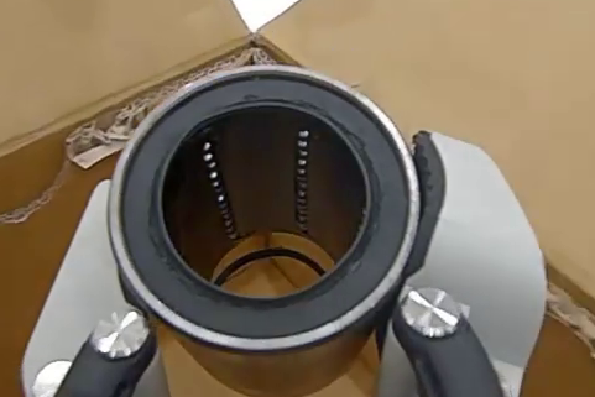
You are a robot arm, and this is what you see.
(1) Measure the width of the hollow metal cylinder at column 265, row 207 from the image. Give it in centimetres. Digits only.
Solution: 4.8
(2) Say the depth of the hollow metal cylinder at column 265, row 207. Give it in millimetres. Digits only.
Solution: 123
